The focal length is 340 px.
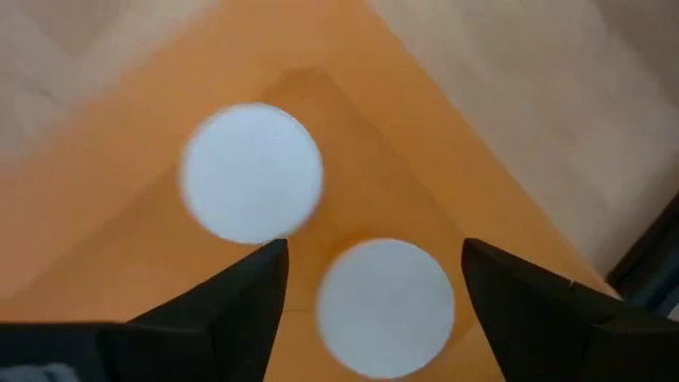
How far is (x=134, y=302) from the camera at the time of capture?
16.8 cm

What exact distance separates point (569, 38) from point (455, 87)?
7.1 centimetres

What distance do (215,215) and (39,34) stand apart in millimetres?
154

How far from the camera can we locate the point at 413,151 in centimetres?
18.0

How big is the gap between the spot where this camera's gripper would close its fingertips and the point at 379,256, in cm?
0.3

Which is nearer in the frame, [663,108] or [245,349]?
[245,349]

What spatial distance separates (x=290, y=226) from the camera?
0.11m

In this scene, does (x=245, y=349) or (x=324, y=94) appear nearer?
(x=245, y=349)

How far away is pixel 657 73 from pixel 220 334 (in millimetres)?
252

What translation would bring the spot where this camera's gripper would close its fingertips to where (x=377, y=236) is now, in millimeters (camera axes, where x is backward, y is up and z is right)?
(-68, -5, 8)

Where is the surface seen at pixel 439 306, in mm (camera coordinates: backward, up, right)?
(-109, -37, 31)

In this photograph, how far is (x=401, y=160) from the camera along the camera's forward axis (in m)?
0.18

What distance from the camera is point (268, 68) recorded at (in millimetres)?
176

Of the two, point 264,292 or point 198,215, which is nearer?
point 264,292

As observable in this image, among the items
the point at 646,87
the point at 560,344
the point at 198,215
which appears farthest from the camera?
the point at 646,87

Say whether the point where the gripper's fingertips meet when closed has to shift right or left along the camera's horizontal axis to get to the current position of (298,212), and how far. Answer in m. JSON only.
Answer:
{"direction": "left", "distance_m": 0.024}

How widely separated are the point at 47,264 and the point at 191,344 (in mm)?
167

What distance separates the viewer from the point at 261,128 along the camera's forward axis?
10.9 cm

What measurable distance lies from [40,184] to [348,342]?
170mm

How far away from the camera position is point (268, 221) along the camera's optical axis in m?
0.11

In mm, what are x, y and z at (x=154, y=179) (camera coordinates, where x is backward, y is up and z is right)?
(-171, 6, -94)

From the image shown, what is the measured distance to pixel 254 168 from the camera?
10.8 cm

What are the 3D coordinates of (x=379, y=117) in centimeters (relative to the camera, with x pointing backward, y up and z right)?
(-17.9, 3.9, 2.0)

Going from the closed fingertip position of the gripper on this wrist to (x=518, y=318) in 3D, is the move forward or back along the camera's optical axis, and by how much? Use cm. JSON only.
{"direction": "back", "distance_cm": 3.2}

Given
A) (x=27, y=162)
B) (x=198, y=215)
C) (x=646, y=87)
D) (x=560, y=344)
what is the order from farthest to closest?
1. (x=646, y=87)
2. (x=27, y=162)
3. (x=198, y=215)
4. (x=560, y=344)

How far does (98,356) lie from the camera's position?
0.04 m
